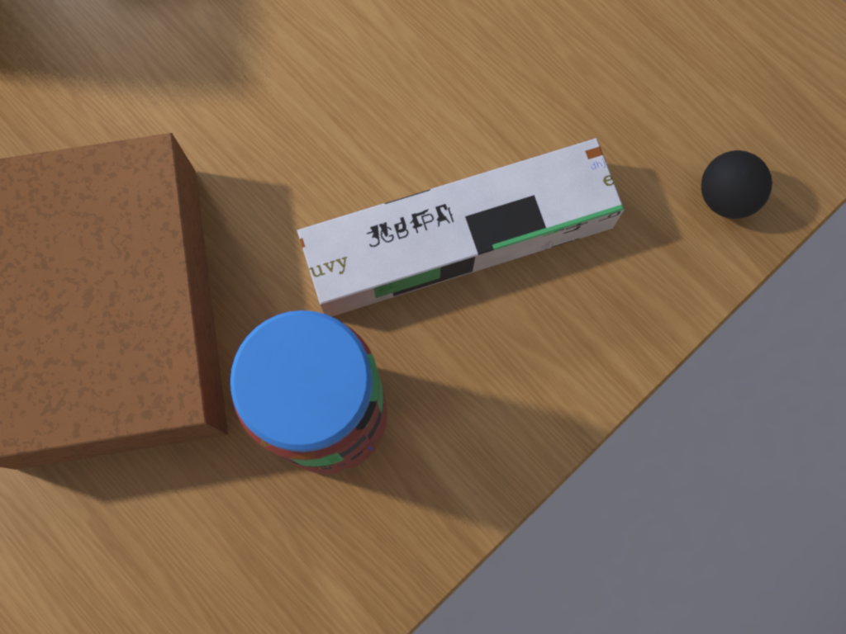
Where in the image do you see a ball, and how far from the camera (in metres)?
(736, 184), 0.566 metres

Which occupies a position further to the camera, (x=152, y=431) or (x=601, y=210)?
(x=601, y=210)

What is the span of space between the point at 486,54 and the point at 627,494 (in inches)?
30.43

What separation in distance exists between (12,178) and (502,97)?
0.946 feet

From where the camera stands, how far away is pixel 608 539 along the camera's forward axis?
1.245 meters

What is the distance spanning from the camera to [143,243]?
0.534 metres

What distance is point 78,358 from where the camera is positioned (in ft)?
1.709

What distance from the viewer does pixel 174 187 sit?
541 millimetres

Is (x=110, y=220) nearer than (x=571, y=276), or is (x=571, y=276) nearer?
(x=110, y=220)

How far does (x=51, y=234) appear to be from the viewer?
53.5cm

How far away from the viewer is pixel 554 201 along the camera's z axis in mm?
564

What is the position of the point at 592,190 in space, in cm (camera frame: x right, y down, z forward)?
(9.6, -7.2, 56.6)

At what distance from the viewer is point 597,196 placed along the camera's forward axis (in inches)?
22.25

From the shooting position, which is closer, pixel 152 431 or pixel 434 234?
pixel 152 431

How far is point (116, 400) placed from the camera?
516 millimetres

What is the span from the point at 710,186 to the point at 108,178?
33.8cm

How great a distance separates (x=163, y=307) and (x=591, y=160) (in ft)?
0.825

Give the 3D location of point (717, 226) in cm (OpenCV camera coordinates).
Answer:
(17.7, -5.4, 60.0)
